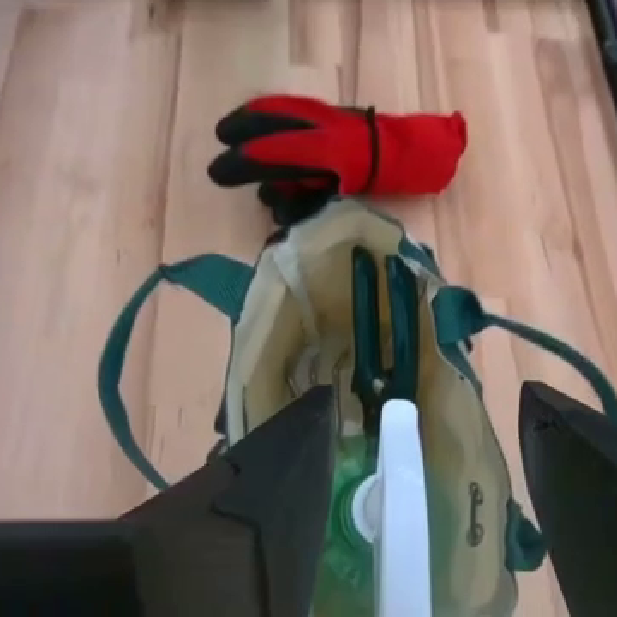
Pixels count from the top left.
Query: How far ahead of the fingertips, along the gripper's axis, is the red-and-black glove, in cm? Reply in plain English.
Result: That'd be 30 centimeters.
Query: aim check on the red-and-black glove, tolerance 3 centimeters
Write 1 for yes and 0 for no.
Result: 0
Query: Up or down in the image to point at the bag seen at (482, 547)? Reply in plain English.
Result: Move the hand down.
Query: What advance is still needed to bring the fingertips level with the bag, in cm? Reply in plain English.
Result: 9 centimeters forward.
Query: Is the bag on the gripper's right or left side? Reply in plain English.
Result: I'd say right.
